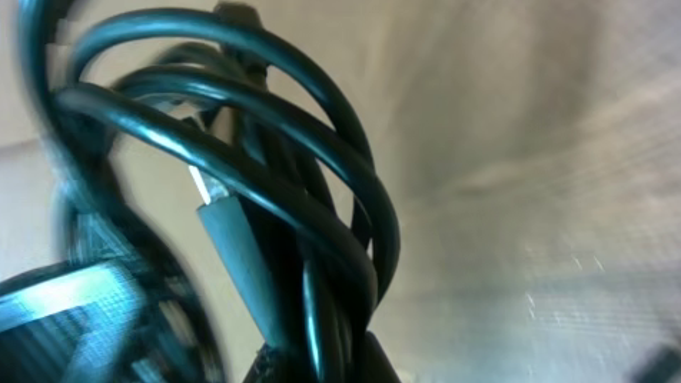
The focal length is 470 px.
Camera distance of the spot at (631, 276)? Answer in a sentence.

From where the picture was taken, the spot at (631, 276) is about 21.3 centimetres away.

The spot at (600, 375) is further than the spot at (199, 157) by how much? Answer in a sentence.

Subtracting the depth of the spot at (199, 157) from that of the spot at (600, 375) gives 17.6 centimetres.

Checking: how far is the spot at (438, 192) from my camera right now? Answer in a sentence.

From the lens, the spot at (438, 192) is about 32.7 centimetres away.

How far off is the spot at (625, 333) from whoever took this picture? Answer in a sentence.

The distance between the lens and the spot at (625, 333) is 22.8 centimetres.

